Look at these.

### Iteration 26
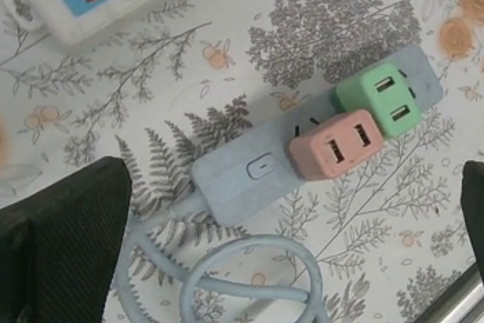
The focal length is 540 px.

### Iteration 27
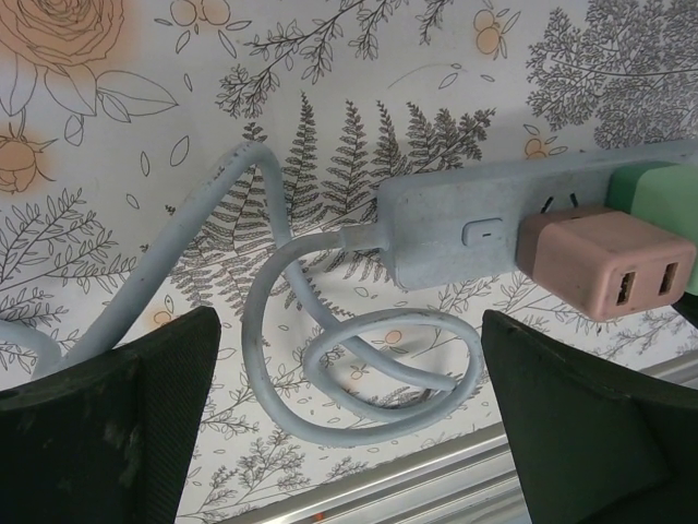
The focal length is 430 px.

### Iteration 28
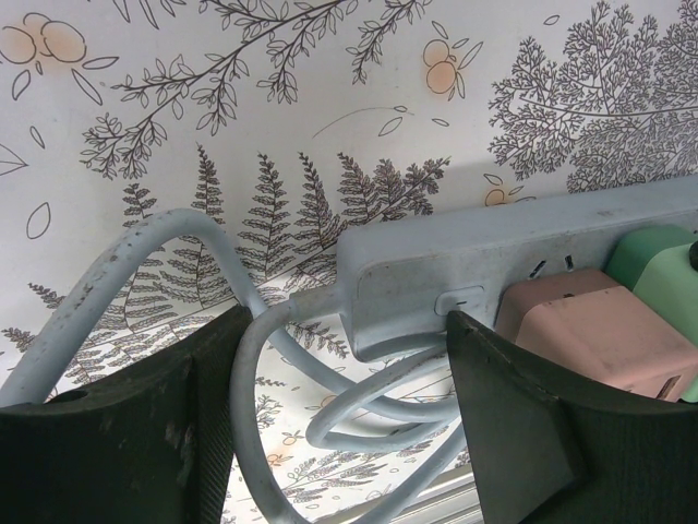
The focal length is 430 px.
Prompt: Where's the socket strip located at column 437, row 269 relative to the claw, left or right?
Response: Right

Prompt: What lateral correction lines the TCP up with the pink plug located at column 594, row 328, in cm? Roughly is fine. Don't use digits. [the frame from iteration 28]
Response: Right seven centimetres

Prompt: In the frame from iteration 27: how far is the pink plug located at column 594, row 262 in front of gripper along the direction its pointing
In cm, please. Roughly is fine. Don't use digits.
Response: One centimetre

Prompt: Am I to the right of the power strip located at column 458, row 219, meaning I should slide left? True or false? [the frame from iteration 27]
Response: False

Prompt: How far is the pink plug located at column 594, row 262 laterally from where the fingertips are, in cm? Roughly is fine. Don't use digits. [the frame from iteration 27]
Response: Right eight centimetres

